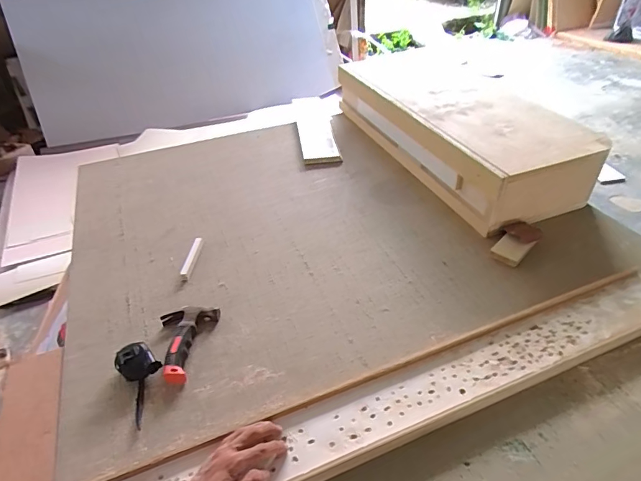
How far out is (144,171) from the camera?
1.256 m

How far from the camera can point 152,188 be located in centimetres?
119.9

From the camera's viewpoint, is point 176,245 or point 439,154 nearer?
point 176,245

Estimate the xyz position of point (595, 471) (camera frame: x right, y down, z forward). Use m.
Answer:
(0.373, 0.313, 0.572)

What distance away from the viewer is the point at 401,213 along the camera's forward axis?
105.1 centimetres

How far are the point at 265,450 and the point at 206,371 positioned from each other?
210 millimetres

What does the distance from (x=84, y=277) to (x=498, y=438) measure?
86.3 cm

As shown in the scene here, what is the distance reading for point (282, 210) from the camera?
1.077 metres

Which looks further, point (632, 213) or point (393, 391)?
point (632, 213)

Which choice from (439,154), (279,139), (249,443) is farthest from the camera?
(279,139)

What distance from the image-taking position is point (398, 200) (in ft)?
3.561

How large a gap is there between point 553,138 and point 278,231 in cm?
67.3

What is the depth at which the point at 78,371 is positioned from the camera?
731 millimetres

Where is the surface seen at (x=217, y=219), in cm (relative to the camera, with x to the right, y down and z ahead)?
(-26.1, -5.4, 107.2)

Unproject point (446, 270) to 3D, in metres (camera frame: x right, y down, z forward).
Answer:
(0.264, 0.063, 0.889)

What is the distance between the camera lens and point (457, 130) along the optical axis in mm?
1018

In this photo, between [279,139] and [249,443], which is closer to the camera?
[249,443]

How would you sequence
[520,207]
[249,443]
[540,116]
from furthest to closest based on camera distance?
[540,116], [520,207], [249,443]

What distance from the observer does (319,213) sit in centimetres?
105.8

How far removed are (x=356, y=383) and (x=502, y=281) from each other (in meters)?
0.387

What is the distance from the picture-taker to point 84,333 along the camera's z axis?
0.786m

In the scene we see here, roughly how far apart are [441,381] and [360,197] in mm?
554

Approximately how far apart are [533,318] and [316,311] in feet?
1.289
